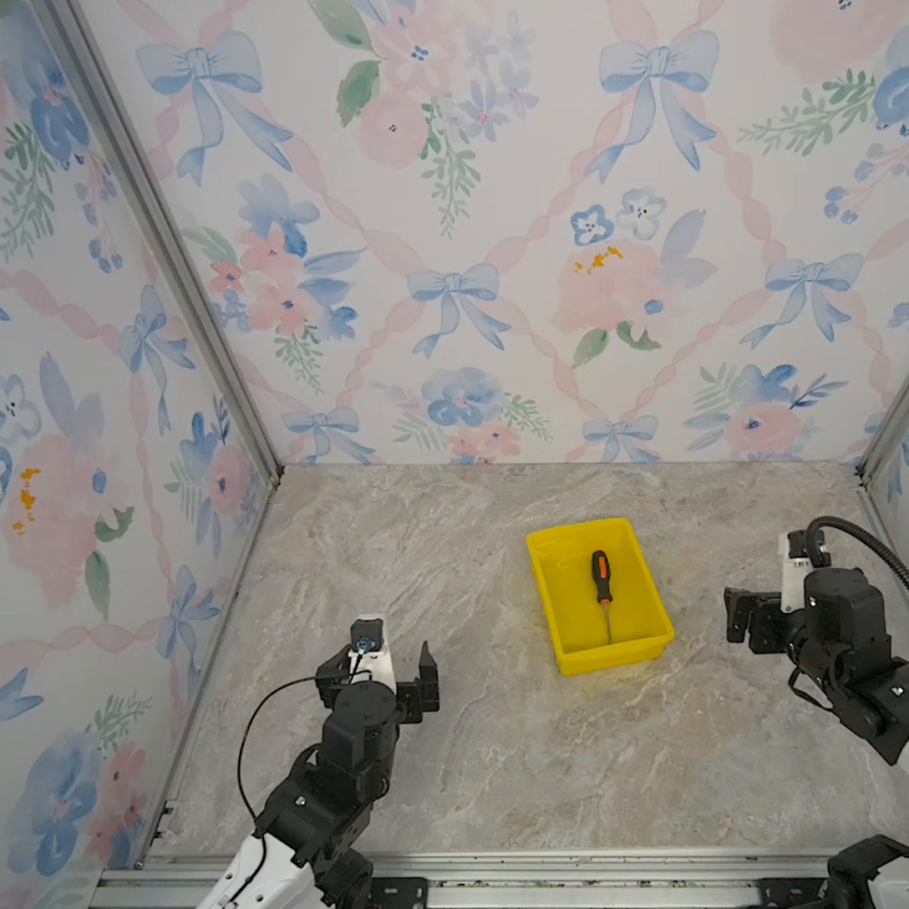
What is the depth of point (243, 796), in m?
0.58
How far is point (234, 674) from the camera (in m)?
0.96
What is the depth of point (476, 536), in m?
1.12
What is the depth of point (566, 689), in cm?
94.1
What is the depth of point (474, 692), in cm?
94.1
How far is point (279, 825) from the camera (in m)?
0.56
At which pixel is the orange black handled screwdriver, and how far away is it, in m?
(602, 571), 1.038 m
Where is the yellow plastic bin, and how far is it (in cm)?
(585, 632), 99.3 cm
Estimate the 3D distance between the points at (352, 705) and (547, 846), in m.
0.37
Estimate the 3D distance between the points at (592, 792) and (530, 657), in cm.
22.1
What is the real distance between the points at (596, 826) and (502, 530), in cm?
51.9
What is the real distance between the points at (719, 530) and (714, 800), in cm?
48.1
